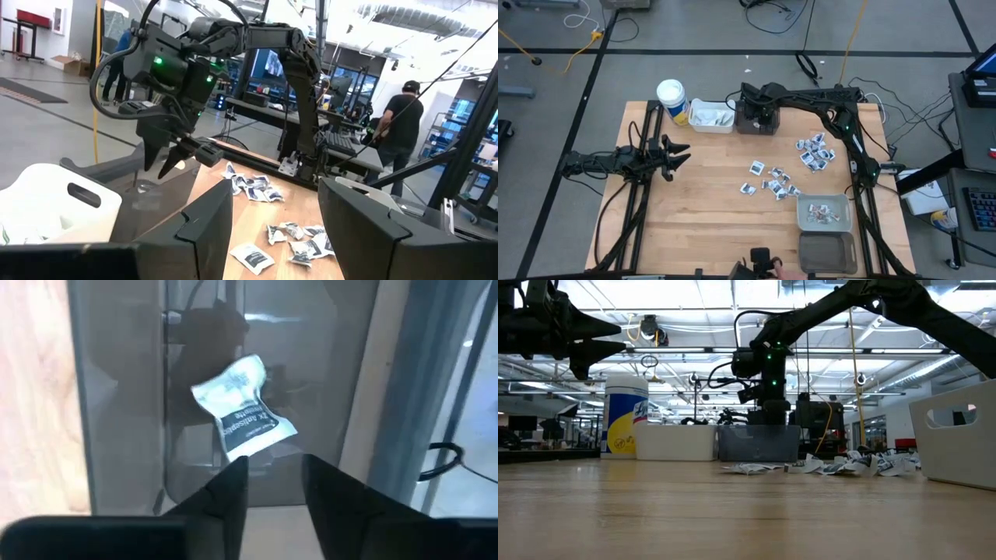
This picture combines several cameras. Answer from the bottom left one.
The lateral shift required before the jaws line up with the packet seen at (243, 419) is 14 mm to the left.
In the gripper's own frame, the packet seen at (243, 419)'s up/down displacement from the approach line is 8 mm up.
The fingertips would draw level with the packet seen at (243, 419) after a forward move of 34 mm.
